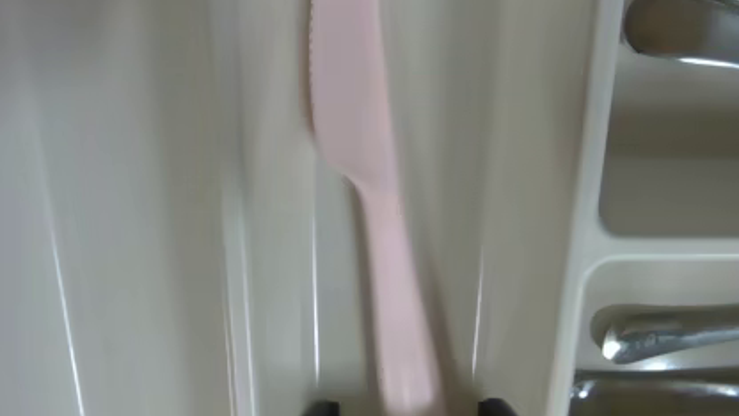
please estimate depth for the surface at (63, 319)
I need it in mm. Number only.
195
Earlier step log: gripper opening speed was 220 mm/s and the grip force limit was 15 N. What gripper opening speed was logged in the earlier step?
220 mm/s
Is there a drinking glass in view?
No, there isn't.
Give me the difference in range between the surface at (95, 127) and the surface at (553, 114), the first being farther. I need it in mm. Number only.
31
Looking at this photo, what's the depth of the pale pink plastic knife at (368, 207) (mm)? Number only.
181
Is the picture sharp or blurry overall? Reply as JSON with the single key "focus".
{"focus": "blurry"}
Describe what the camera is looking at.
The camera looks down into a pale tray with separate compartments. A light pink plastic knife with a serrated edge lies in the middle section, and shiny metal pieces that look like cutlery handles are in the compartments on the right. Two dark tips, probably the gripper's, show at the bottom edge.
